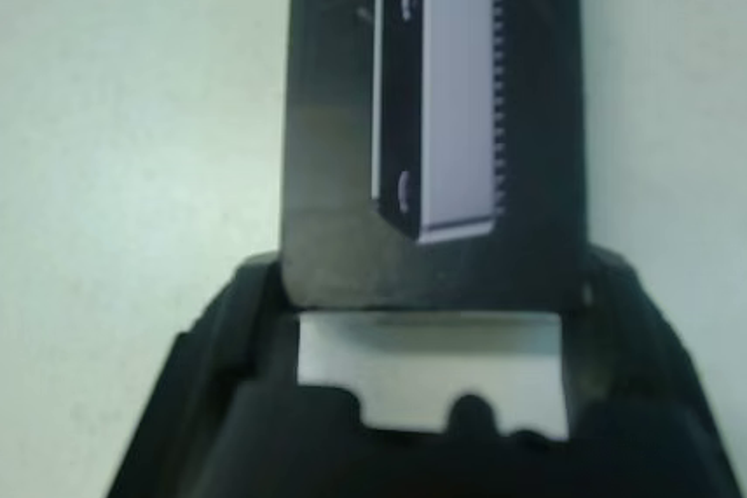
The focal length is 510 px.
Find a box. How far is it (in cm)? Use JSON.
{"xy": [435, 161], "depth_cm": 9.8}
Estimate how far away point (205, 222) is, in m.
0.127
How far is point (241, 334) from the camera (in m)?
0.080
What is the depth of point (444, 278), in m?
0.094
